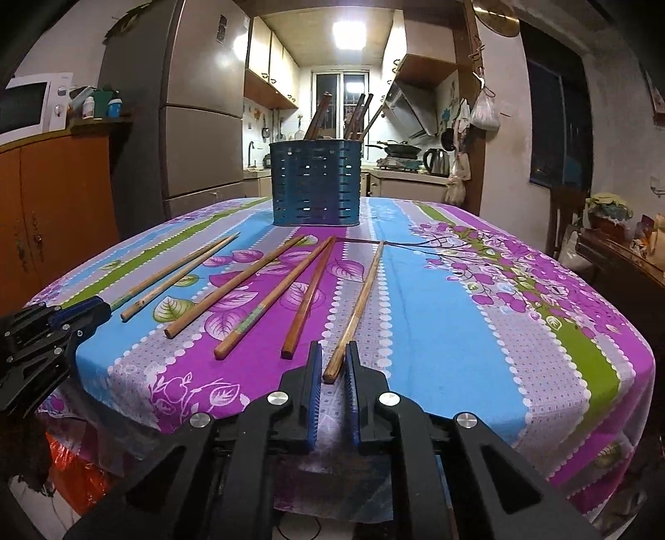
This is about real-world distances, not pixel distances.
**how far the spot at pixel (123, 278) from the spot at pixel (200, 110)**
approximately 88.8 cm

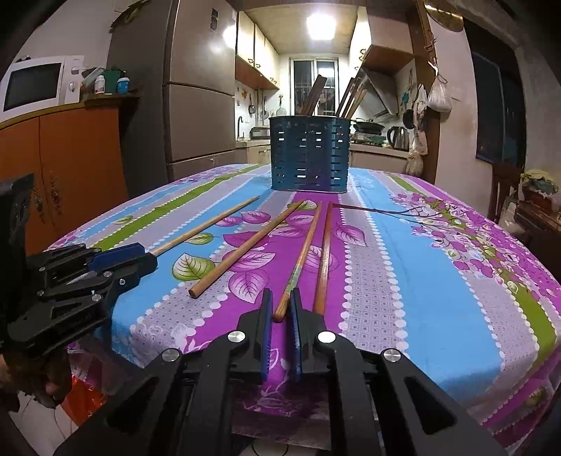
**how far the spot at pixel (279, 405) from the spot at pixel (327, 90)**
approximately 377.9 cm

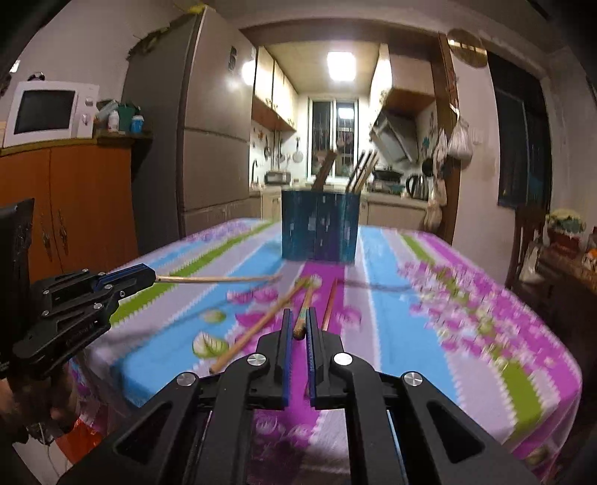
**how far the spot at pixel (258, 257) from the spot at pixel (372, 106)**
approximately 289.9 cm

